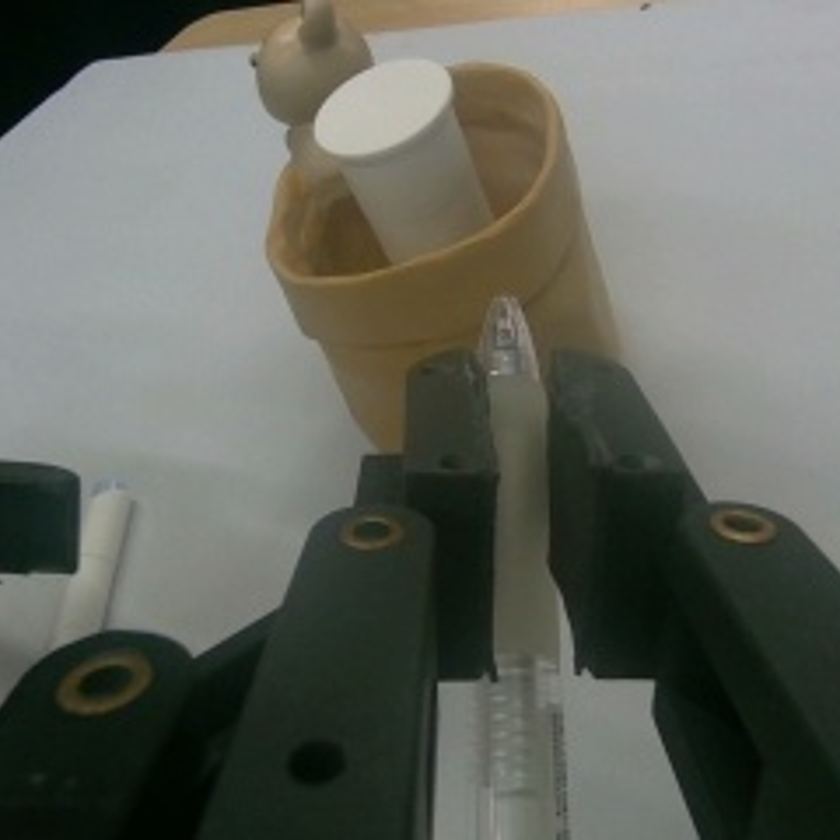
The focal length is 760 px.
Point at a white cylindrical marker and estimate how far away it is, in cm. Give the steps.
Location: (390, 131)
Endpoints: (349, 178), (460, 136)
Apparent size = √((460 − 349)² + (178 − 136)²) = 119 px
Real size ≈ 2.2 cm
Depth = focal length × real size ÷ apparent size = 760 × 2.2 ÷ 119 = 14.1 cm
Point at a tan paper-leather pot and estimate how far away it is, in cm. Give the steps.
Location: (383, 313)
Endpoints: (297, 314), (579, 191)
Apparent size = √((579 − 297)² + (314 − 191)²) = 308 px
Real size ≈ 6.2 cm
Depth = focal length × real size ÷ apparent size = 760 × 6.2 ÷ 308 = 15.3 cm
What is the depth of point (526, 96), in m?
0.169
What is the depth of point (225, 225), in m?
0.331
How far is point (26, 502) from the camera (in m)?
0.161
